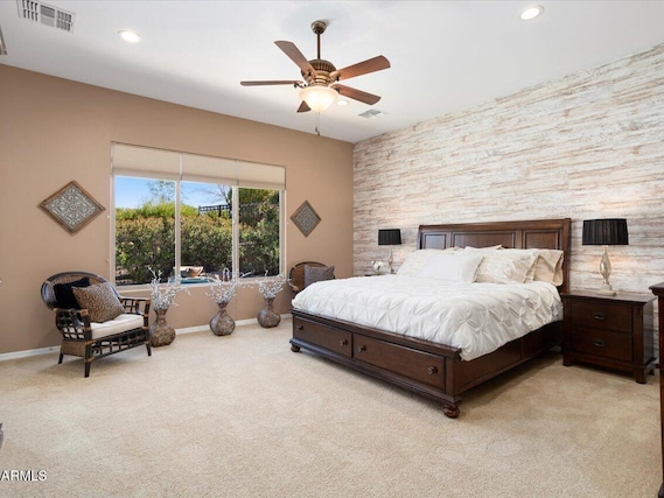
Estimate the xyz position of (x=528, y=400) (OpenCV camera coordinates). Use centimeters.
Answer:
(153, 119, 288)

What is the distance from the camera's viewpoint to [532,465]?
2042 mm

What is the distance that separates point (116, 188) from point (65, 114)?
3.11 ft

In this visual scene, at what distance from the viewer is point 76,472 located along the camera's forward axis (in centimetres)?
204

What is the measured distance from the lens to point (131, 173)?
15.7 feet

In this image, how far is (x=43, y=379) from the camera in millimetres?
3416

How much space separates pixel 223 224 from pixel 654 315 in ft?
17.5

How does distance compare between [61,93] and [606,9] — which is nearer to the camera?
[606,9]

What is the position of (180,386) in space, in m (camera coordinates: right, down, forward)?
(-1.32, 1.20, 3.26)

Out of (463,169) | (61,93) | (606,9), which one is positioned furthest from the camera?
(463,169)

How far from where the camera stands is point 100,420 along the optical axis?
8.65ft

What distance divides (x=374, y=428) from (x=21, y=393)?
2.90 metres

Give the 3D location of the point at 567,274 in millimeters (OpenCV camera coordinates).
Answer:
(2682, 292, 4180)

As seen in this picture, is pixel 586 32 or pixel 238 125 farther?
pixel 238 125

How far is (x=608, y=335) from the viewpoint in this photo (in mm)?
3392

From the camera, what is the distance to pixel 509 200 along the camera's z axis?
15.7 ft

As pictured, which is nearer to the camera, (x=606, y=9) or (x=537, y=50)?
(x=606, y=9)

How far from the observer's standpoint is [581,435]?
235cm

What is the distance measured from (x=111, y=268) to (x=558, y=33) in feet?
17.9

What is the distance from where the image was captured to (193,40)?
3.50 m

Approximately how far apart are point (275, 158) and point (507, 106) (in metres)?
3.43

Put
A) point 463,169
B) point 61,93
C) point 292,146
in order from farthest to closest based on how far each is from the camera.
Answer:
point 292,146 → point 463,169 → point 61,93

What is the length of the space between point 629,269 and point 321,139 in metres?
4.85
